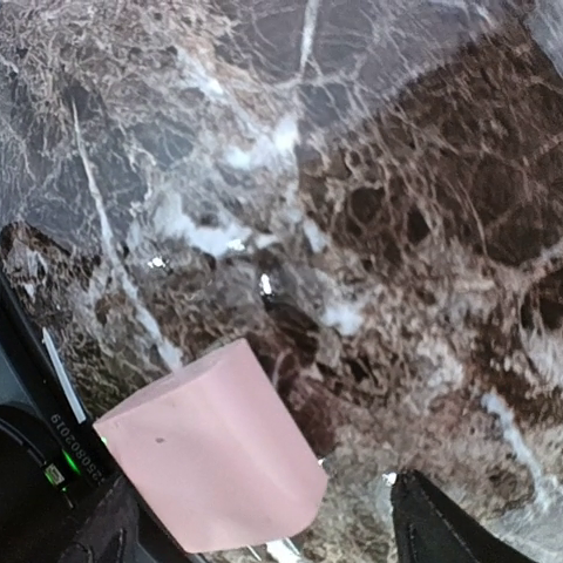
toward the green light, the camera-relative depth direction for the pink plug block seen at column 214, row 452: farther
best vertical move in the frame to get closer to the pink plug block seen at column 214, row 452: up
Left/right direction to push the pink plug block seen at column 214, row 452 to the green light: left.
